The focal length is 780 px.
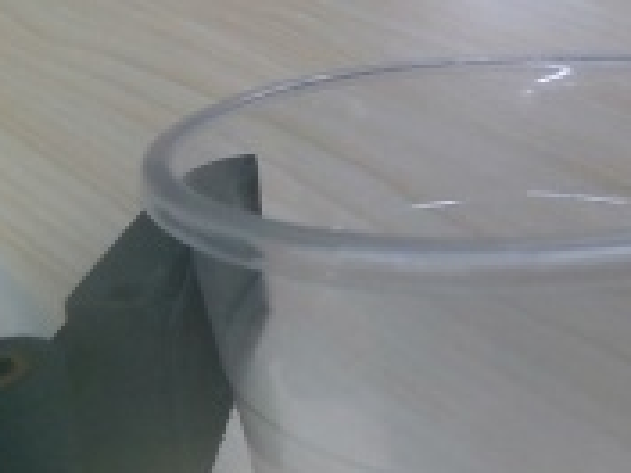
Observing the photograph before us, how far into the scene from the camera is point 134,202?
0.837ft

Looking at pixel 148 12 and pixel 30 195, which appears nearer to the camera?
pixel 30 195

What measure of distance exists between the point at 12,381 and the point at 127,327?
1.1 centimetres

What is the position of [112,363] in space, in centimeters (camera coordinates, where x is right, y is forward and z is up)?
(-1.9, 7.8, -1.2)

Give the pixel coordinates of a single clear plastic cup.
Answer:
[528, 327]

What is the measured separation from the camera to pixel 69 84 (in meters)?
0.300

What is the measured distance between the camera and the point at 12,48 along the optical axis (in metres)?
0.321

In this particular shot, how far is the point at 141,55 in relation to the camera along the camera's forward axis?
304mm

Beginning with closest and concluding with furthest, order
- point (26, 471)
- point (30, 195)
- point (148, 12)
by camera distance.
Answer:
point (26, 471) → point (30, 195) → point (148, 12)

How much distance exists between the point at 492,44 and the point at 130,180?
134 mm

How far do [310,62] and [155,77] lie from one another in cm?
5.7

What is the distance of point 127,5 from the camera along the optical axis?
32.8 cm

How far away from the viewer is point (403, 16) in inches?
11.60

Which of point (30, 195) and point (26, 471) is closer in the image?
point (26, 471)

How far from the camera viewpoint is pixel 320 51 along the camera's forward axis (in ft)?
0.947

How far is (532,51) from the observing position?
0.885 ft

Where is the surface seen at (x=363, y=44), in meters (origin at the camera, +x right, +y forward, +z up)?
(0.018, 0.287, 0.072)

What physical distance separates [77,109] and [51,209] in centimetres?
4.7
